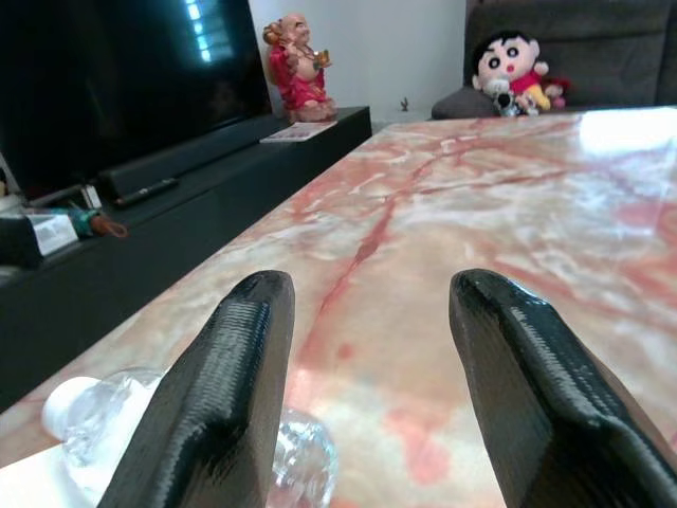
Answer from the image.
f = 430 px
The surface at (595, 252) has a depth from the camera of 0.322 metres.
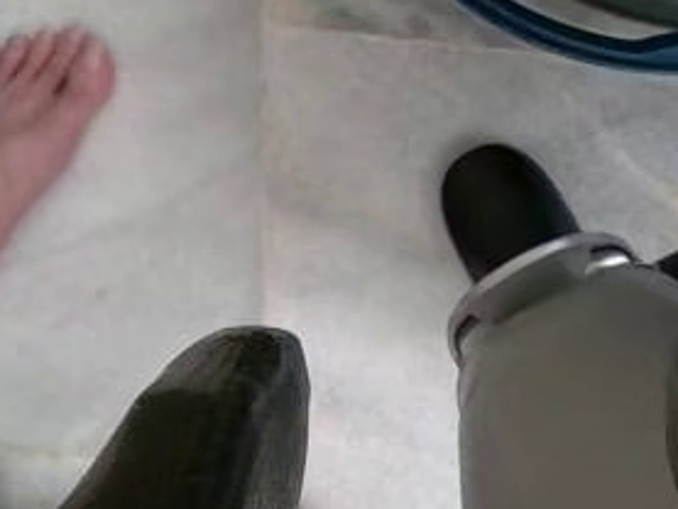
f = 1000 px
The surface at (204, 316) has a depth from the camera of 0.660 metres.
